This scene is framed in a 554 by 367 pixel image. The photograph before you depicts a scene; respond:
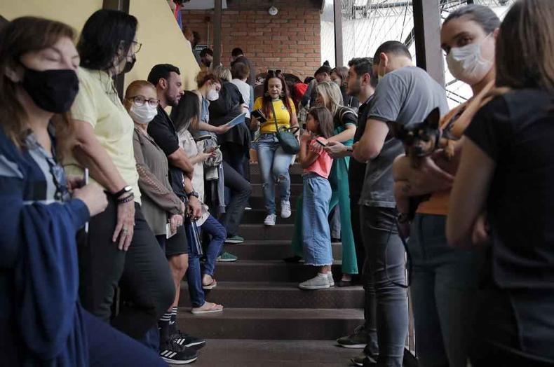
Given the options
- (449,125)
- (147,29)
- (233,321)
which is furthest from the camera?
(147,29)

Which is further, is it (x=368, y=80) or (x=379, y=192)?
(x=368, y=80)

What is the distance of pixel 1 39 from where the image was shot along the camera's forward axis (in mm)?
1456

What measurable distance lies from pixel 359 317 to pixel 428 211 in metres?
2.37

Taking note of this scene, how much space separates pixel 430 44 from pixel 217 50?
239 inches

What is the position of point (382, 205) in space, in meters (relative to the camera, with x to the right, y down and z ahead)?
(0.47, 0.10, 2.40)

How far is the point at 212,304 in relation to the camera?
13.0 feet

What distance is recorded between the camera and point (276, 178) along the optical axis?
5.14 meters

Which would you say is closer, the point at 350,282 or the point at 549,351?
the point at 549,351

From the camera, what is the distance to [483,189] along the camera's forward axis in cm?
113

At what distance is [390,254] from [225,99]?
10.8 ft

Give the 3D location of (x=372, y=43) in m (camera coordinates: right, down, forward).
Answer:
(1.21, -1.79, 6.80)

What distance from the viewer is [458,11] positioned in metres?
1.64

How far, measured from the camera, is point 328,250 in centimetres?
408

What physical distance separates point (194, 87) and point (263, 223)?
2.53m

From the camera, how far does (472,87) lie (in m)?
1.67

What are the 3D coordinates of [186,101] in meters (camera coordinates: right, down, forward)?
(-0.66, -0.60, 3.89)

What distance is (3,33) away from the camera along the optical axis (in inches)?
57.7

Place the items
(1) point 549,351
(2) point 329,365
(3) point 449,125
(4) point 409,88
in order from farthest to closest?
(2) point 329,365 → (4) point 409,88 → (3) point 449,125 → (1) point 549,351

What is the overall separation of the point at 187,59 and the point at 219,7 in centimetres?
219

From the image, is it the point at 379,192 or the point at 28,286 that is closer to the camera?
the point at 28,286

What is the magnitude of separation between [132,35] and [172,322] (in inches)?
72.1

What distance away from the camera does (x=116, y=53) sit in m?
2.15
